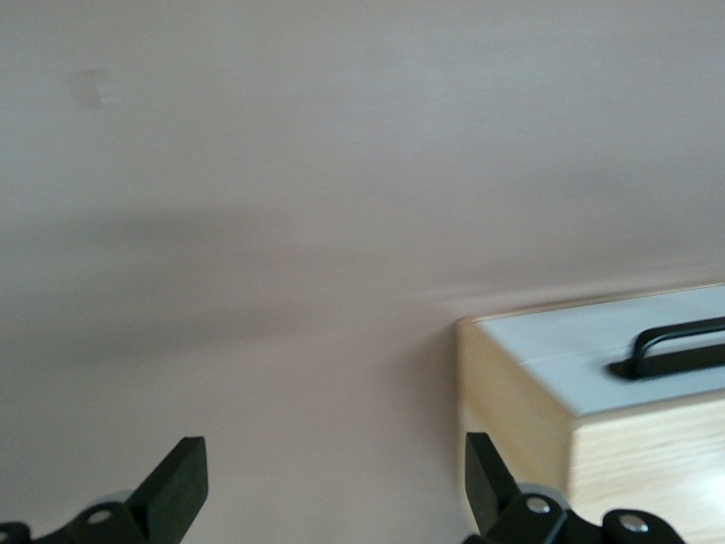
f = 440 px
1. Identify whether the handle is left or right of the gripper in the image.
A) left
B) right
B) right
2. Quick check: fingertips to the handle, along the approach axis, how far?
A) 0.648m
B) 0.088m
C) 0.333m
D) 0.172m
D) 0.172m
